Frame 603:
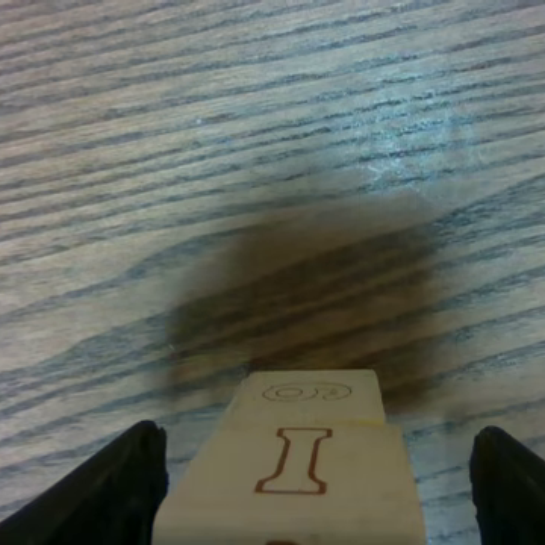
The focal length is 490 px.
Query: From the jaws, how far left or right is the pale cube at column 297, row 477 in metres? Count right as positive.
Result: -0.004
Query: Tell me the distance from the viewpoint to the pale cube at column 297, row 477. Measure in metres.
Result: 0.065
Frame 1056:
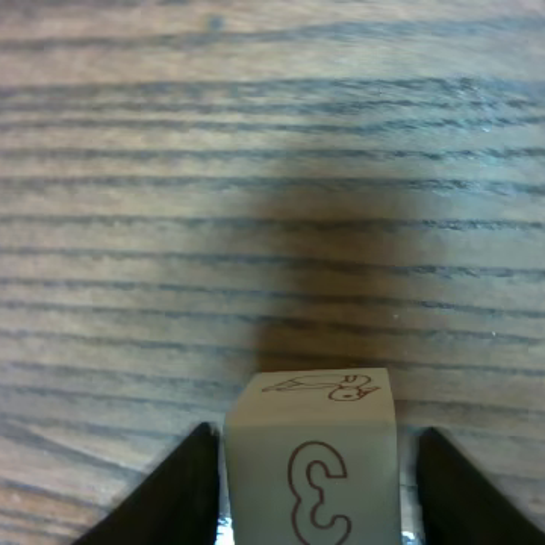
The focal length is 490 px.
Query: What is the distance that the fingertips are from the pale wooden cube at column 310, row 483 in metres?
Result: 0.016
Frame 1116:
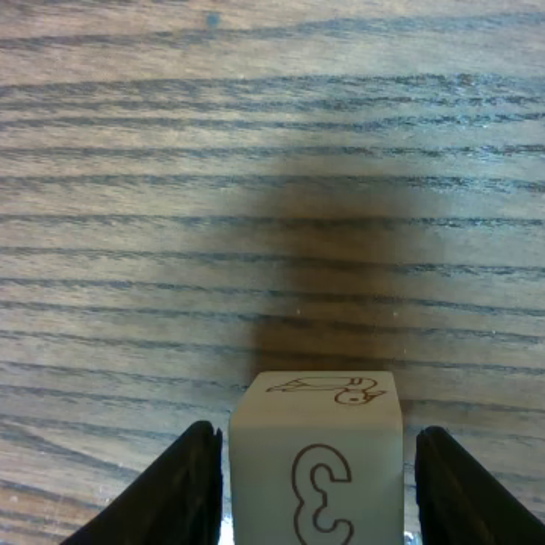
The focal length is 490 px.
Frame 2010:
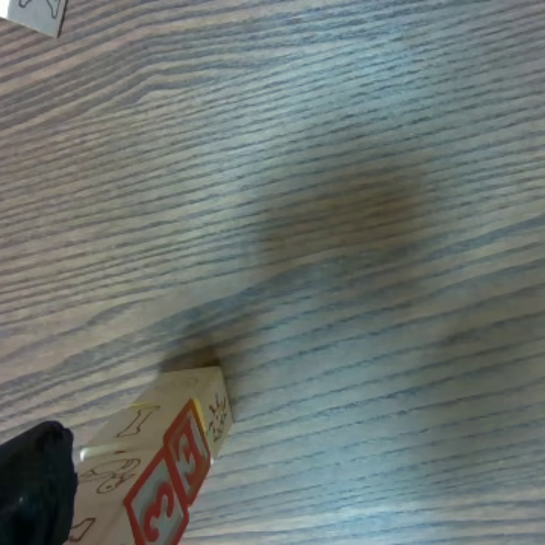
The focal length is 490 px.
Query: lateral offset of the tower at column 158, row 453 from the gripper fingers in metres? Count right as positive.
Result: -0.055
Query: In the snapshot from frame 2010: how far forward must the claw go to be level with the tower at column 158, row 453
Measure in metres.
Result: 0.044
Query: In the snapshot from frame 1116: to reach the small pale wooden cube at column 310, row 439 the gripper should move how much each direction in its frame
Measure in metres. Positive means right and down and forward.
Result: -0.003, -0.013, -0.011
